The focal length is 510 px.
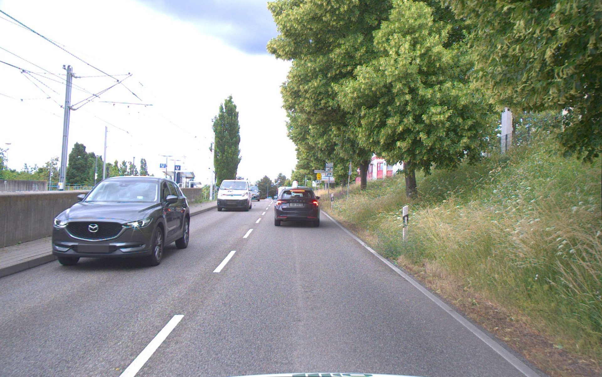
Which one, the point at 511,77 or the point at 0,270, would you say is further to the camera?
the point at 0,270

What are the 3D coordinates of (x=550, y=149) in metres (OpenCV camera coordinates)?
(3.57, -0.50, 7.39)

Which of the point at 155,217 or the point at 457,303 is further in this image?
the point at 155,217

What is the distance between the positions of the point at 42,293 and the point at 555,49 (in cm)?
707

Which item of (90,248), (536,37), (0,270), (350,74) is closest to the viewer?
(536,37)

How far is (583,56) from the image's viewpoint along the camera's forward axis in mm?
4473

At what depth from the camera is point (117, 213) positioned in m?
9.67

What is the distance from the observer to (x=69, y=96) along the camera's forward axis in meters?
27.3

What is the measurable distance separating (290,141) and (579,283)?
3023cm

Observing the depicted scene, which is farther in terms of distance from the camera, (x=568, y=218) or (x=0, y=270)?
(x=0, y=270)

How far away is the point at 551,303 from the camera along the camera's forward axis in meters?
5.76

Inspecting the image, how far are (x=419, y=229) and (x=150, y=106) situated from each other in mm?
21046

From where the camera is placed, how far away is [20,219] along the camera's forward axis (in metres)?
11.1

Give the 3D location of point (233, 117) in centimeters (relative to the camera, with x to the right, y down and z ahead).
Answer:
(-909, -816, 6337)

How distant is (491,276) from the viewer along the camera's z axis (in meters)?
7.67

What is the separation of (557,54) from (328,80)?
547 inches

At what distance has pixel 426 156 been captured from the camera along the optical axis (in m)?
15.2

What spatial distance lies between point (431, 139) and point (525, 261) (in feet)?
26.9

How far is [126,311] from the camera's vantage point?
6250mm

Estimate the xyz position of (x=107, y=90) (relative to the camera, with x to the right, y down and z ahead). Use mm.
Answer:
(-10581, -4825, 26968)

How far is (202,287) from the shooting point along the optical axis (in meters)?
7.64

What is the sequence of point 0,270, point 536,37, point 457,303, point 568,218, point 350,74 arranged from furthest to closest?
point 350,74 → point 0,270 → point 568,218 → point 457,303 → point 536,37

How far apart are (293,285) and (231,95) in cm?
5824
